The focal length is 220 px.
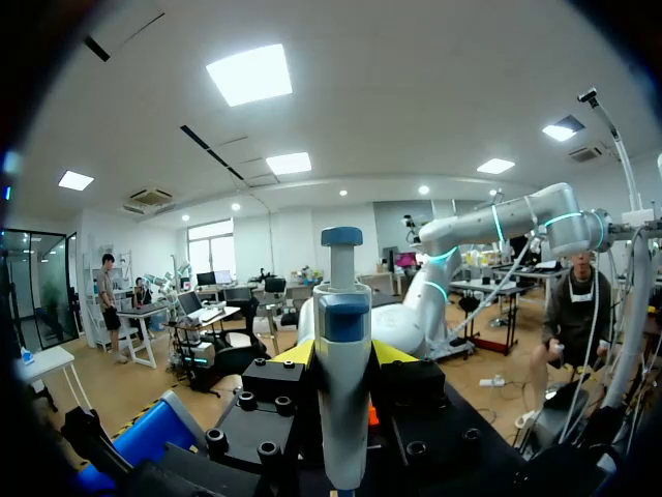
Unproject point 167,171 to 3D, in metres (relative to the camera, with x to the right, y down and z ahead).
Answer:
(-2.411, -1.211, 2.138)

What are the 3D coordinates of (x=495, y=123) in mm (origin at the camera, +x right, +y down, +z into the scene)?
(1932, -1692, 1841)

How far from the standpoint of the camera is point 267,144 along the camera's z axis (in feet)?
7.663

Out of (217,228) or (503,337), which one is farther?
(217,228)

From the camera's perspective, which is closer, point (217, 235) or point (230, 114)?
point (230, 114)

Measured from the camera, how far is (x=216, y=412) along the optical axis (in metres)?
1.277

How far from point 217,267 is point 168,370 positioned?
3.562m

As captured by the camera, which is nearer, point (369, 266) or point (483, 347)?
point (483, 347)

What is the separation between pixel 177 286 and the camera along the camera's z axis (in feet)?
7.625

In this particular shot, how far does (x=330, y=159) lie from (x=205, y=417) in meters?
3.519

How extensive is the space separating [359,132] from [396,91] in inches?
32.37

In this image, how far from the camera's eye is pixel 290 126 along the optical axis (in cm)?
205.4

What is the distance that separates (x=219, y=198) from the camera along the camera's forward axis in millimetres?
3593

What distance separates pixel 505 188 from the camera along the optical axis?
13.946 ft

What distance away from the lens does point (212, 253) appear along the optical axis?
502.7cm

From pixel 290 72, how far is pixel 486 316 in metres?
4.213

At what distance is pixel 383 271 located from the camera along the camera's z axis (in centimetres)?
528.4

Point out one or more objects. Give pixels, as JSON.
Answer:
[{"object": "pipette", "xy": [340, 405]}]
